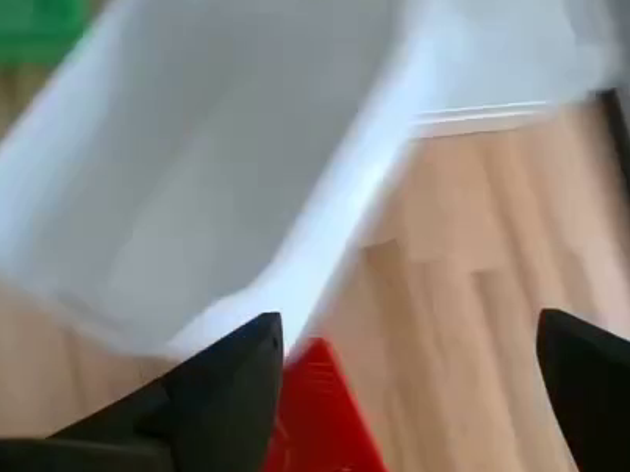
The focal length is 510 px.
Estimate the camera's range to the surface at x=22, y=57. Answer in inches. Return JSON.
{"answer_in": 14.7}

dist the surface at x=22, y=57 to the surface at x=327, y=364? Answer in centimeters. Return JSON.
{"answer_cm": 30.0}

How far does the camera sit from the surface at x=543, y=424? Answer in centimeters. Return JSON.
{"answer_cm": 42.3}

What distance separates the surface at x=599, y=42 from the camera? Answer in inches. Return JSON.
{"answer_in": 15.9}

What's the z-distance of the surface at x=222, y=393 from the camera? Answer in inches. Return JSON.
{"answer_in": 2.8}

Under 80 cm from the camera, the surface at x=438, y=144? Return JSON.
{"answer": true}

